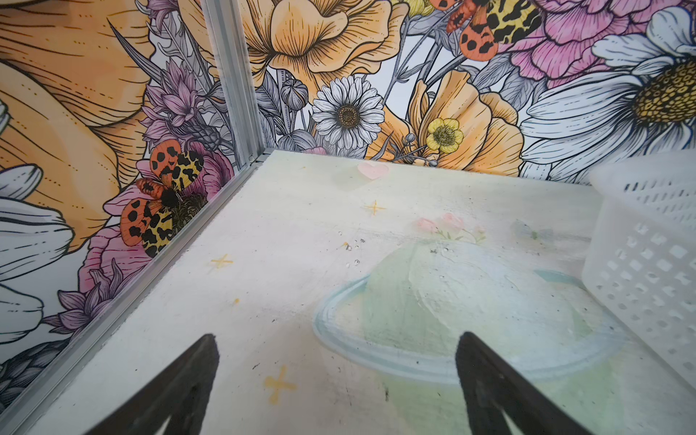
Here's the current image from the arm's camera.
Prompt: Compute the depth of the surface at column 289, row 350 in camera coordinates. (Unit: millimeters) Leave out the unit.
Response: 193

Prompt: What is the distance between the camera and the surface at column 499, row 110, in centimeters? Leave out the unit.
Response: 36.8

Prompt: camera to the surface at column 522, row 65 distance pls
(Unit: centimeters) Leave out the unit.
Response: 33.1

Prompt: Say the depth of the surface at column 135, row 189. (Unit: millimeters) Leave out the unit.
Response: 272

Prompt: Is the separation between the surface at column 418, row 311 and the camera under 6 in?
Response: Nope.

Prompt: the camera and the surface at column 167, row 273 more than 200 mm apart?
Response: Yep.

